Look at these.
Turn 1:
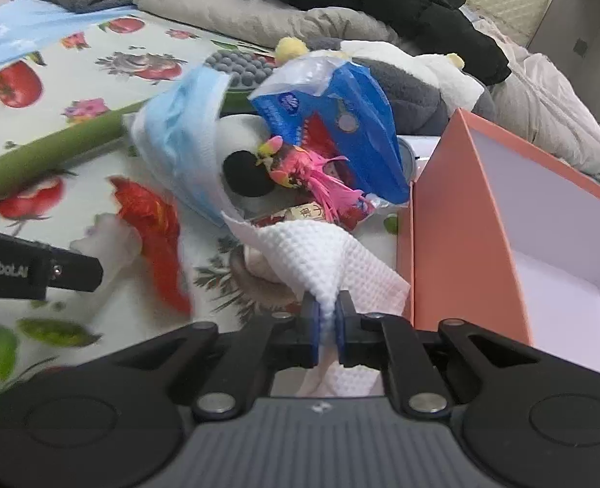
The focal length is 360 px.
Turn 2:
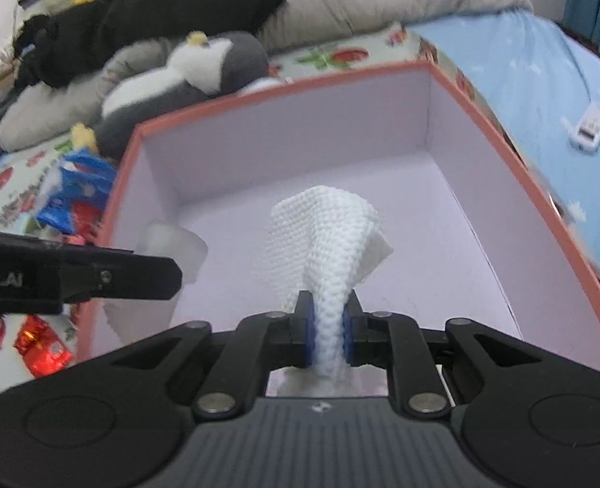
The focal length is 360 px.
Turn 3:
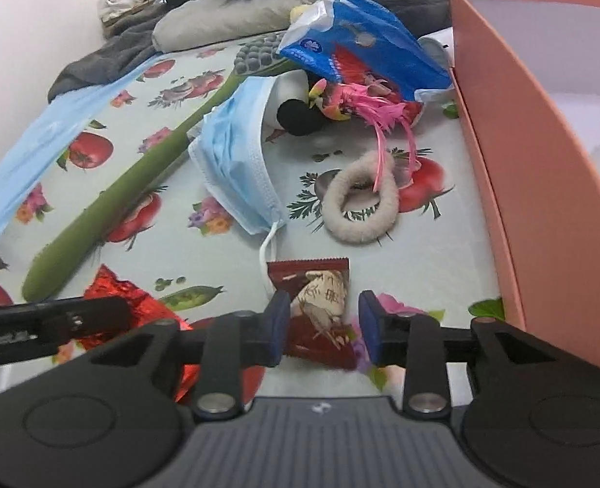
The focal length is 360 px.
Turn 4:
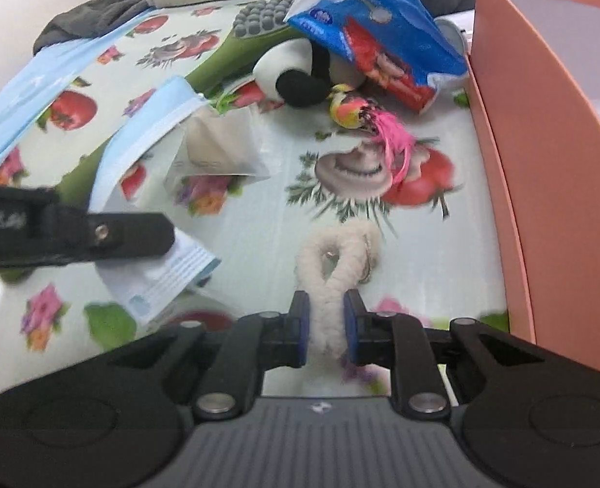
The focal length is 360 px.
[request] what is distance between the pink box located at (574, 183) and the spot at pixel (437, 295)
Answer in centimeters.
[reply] 10.4 cm
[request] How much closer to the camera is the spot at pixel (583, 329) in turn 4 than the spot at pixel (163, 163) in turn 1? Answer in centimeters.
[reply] 15.0 cm
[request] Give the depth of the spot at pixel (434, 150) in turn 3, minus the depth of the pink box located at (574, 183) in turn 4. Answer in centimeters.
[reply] 17.7 cm
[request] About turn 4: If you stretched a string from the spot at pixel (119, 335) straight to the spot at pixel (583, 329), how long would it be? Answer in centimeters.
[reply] 24.6 cm
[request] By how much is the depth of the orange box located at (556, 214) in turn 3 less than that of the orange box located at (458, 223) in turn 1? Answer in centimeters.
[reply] 10.0 cm
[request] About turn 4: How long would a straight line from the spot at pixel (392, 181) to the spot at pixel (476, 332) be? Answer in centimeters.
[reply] 18.1 cm
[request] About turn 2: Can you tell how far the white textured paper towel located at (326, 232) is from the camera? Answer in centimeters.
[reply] 14.9 cm
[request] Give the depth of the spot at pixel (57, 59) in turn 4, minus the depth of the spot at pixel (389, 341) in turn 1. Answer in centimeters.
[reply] 47.4 cm
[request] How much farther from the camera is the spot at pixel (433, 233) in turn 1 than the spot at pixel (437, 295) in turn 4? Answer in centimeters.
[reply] 5.1 cm
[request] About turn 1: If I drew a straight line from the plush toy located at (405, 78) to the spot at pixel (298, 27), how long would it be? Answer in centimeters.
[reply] 29.0 cm
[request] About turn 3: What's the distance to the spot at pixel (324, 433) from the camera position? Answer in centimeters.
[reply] 5.2 cm
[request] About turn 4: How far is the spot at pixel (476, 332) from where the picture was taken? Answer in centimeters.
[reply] 8.2 cm
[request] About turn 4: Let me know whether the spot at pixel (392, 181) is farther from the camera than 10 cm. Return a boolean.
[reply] true
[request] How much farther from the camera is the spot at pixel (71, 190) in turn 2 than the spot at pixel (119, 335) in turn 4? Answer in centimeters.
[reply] 14.3 cm
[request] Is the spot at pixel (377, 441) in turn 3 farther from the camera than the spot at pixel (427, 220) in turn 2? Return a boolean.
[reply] false
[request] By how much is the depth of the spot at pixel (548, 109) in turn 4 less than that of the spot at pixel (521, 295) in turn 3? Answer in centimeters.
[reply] 2.2 cm
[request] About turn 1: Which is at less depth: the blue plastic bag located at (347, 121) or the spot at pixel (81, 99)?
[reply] the blue plastic bag located at (347, 121)
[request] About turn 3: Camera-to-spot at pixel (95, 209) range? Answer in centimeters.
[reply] 31.0 cm
